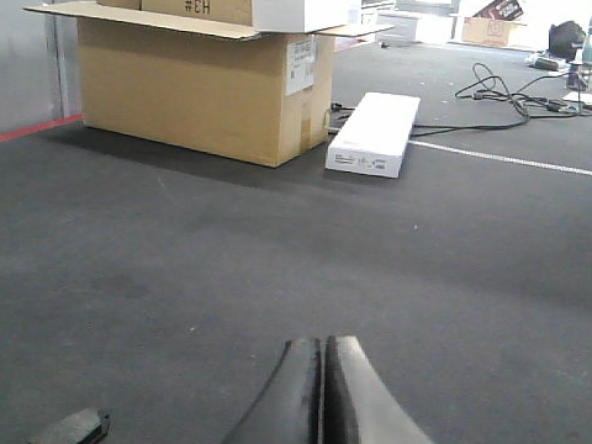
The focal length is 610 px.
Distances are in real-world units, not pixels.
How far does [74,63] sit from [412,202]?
860 millimetres

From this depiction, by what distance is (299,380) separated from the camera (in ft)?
0.340

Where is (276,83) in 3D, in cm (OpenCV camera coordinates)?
(-3.4, -24.6, 108.8)

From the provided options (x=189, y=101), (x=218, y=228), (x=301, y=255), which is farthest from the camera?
(x=189, y=101)

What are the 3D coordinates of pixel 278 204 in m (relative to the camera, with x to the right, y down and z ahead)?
(-0.029, -0.029, 0.986)

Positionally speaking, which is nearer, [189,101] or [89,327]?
[89,327]

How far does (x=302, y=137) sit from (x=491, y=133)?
0.564 m

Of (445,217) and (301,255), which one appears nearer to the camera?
(301,255)

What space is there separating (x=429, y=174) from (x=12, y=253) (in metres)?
0.742

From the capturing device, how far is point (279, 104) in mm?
1101

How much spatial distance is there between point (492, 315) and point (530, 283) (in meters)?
0.114

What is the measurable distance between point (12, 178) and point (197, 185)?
29.4cm

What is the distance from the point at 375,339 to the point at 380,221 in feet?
1.092

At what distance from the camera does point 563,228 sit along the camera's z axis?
962 mm

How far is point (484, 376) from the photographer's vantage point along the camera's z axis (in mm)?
593

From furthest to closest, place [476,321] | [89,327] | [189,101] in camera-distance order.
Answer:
[189,101] > [476,321] > [89,327]

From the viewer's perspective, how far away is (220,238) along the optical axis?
2.793 feet

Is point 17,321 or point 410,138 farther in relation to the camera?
point 410,138

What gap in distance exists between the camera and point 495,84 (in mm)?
2171

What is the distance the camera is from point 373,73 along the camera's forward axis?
2.318 m

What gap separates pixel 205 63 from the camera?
3.718ft

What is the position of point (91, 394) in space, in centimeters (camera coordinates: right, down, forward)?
(-17.9, 15.1, 54.4)

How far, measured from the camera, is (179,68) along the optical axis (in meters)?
1.160
